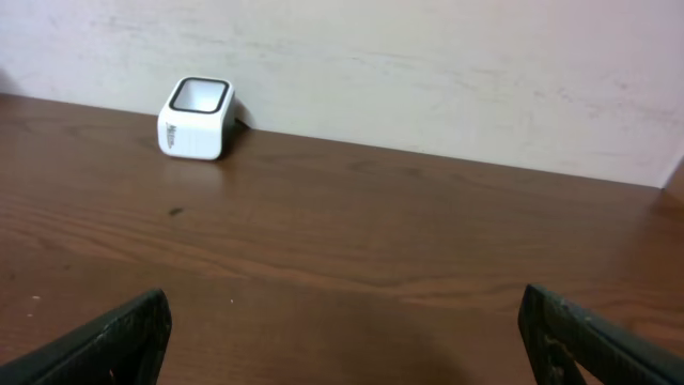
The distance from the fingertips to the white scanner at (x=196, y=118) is 44.2 centimeters.
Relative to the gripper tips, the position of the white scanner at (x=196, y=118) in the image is higher.
